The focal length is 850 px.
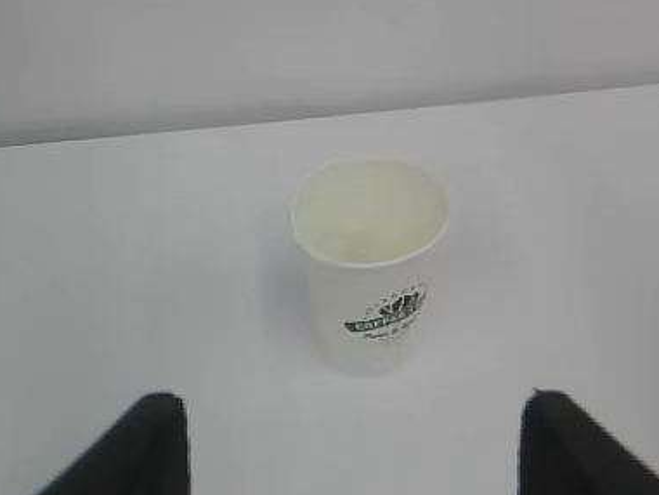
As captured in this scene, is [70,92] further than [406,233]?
Yes

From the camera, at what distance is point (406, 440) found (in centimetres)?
50.2

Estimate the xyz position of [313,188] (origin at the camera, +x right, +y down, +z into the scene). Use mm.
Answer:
(-9, -33, 482)

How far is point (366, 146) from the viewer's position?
2.243ft

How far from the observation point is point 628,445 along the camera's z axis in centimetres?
49.4

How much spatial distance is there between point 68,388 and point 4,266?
12.2cm

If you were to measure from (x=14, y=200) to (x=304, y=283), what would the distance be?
0.780ft

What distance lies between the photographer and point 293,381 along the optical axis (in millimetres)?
533

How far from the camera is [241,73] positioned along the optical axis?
27.76 inches

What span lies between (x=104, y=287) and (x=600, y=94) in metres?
0.435

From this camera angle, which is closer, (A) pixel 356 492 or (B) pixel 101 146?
(A) pixel 356 492

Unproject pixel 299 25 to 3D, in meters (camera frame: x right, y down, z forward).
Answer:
(-0.024, -0.176, 0.674)

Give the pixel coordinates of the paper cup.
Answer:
(370, 261)

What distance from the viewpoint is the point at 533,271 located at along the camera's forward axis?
0.588 m

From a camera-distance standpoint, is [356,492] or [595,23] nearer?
[356,492]

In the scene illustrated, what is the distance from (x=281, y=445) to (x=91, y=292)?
0.180 meters

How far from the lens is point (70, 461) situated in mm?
497

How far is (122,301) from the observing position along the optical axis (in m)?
0.580
